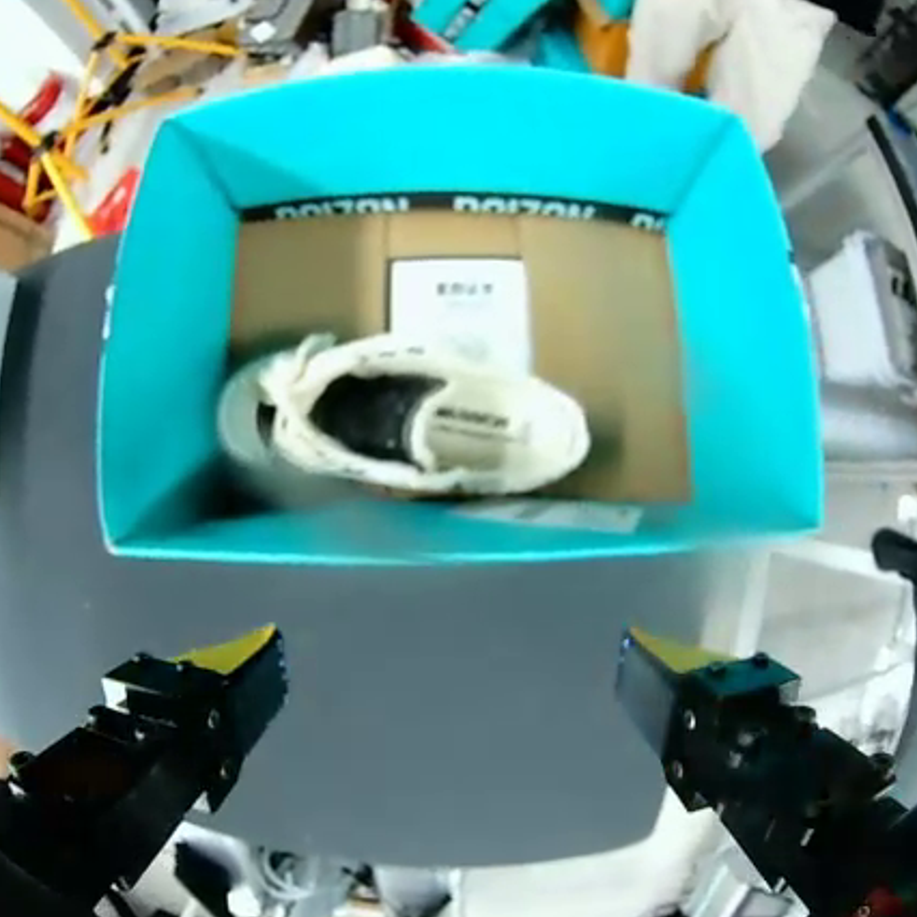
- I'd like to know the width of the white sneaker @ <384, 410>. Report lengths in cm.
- 8.3cm, roughly.
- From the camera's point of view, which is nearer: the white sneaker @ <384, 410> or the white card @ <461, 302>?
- Pretty sure it's the white sneaker.
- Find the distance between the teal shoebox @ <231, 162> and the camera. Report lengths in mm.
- It's 254mm away.
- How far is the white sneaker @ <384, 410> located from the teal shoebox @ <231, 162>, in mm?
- 236mm
